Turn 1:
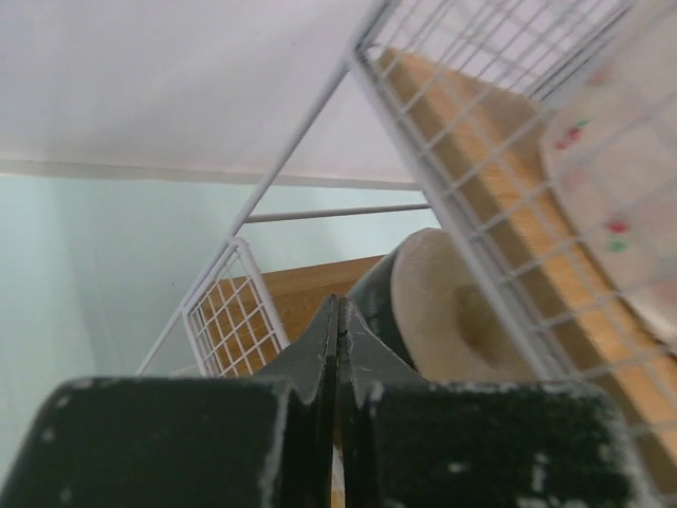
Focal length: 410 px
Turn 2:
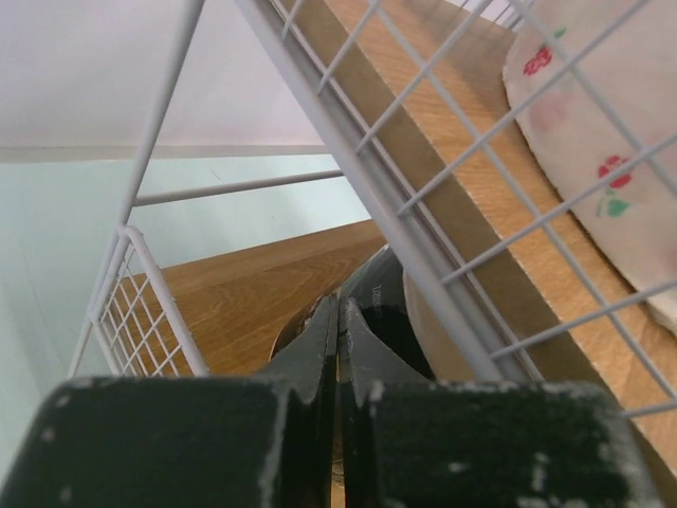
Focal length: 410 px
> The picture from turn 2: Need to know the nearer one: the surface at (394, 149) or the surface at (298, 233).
Pretty sure it's the surface at (394, 149).
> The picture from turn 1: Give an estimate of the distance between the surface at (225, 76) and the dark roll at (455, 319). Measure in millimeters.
Close to 433 mm.
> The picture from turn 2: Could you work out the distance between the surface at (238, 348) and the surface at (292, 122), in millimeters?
They're about 538 mm apart.
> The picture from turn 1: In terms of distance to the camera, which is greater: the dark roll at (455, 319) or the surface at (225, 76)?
The surface at (225, 76) is farther.
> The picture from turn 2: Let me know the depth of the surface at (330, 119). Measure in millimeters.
Depth: 70 mm.
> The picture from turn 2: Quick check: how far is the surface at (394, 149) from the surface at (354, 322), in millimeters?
They're about 62 mm apart.
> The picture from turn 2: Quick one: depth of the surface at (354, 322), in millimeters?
117 mm, roughly.
